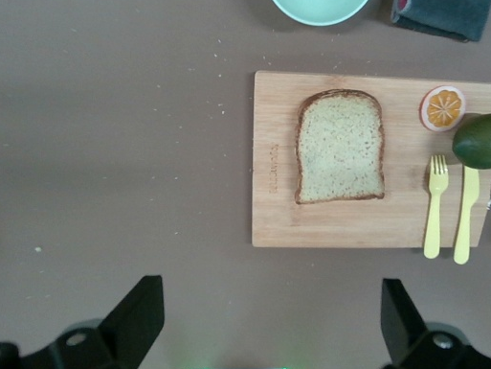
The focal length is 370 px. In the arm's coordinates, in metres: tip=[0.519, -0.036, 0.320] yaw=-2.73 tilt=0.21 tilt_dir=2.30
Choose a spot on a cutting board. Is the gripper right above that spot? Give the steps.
Cutting board: pixel (391, 221)
Going straight down, the gripper lands at: (271, 122)
Gap right in the image ≈ 0.162 m
Gap up in the image ≈ -0.147 m
Image right, in the arm's axes = (cos(yaw), sin(yaw)) = (cos(-2.73), sin(-2.73)) = (-0.916, -0.400)
Image up, in the arm's axes = (-sin(yaw), cos(yaw)) = (0.400, -0.916)
Move = gap right · image right + gap up · image up = 0.162 · (-0.916, -0.400) + (-0.147) · (0.400, -0.916) = (-0.207, 0.070) m
Target = tip + move = (0.519, -0.036) + (-0.207, 0.070) = (0.312, 0.034) m
Distance to move = √((-0.207)² + 0.070²) = 0.219 m
Lined up (within 0.02 m)? 0.219 ≥ 0.02, so no
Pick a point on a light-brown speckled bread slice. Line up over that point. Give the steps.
Light-brown speckled bread slice: pixel (341, 135)
Going straight down, the gripper lands at: (271, 122)
Gap right in the image ≈ 0.085 m
Gap up in the image ≈ -0.018 m
Image right, in the arm's axes = (cos(yaw), sin(yaw)) = (cos(-2.73), sin(-2.73)) = (-0.916, -0.400)
Image up, in the arm's axes = (-sin(yaw), cos(yaw)) = (0.400, -0.916)
Move = gap right · image right + gap up · image up = 0.085 · (-0.916, -0.400) + (-0.018) · (0.400, -0.916) = (-0.085, -0.018) m
Target = tip + move = (0.519, -0.036) + (-0.085, -0.018) = (0.434, -0.054) m
Distance to move = √((-0.085)² + (-0.018)²) = 0.087 m
Lined up to begin with (within 0.02 m)? 0.087 ≥ 0.02, so no
